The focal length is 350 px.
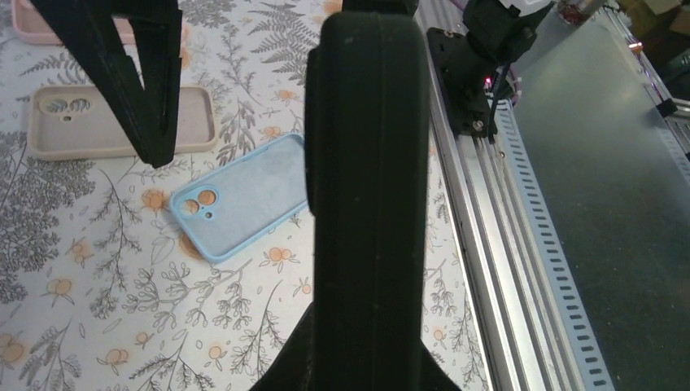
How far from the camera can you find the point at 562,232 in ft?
1.475

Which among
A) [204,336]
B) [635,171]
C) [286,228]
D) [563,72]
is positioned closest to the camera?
[204,336]

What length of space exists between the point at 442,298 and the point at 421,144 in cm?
34.3

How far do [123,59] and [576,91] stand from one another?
0.705m

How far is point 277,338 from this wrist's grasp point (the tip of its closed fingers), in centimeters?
22.5

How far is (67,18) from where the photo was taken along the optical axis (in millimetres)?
116

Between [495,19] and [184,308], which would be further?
[495,19]

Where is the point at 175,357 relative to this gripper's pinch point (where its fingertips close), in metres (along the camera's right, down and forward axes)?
(-0.132, 0.089, 0.171)

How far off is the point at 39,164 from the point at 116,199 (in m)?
0.069

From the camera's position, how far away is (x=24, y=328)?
0.246 metres

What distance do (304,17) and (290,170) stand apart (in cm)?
24.9

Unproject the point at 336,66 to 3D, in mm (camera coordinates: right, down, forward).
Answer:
(-1, -17, 47)

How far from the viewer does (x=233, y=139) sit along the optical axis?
0.365m

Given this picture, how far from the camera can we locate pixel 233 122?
37.5 cm

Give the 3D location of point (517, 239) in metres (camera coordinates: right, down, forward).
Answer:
(0.206, 0.053, 0.421)

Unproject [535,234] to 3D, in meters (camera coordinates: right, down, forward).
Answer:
(0.235, 0.049, 0.434)

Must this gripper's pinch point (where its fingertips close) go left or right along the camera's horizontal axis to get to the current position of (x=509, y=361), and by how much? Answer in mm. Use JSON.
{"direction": "right", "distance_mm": 161}

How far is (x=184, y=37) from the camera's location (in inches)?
15.94

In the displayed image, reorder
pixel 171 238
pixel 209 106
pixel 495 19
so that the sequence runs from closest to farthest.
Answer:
pixel 171 238 → pixel 209 106 → pixel 495 19

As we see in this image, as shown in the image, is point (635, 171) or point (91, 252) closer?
point (91, 252)

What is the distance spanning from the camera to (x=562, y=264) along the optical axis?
16.72 inches

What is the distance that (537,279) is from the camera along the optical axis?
1.323 ft

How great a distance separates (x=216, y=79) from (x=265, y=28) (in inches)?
4.42

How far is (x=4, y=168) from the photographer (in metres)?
0.287

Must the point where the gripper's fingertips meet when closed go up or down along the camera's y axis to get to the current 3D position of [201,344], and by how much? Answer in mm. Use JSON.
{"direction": "down", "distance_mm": 83}

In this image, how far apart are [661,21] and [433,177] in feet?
9.659

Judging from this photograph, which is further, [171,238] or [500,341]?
[500,341]
